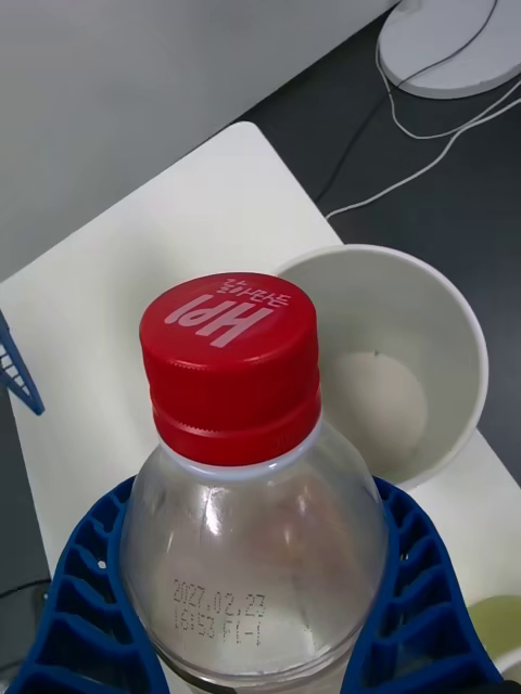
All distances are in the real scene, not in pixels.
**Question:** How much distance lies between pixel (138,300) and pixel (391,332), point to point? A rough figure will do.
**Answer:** 42 cm

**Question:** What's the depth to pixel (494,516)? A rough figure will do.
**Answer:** 47 cm

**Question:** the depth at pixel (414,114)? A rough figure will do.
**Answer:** 156 cm

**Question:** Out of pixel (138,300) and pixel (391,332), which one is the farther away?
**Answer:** pixel (138,300)

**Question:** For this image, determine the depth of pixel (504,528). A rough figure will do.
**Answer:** 46 cm

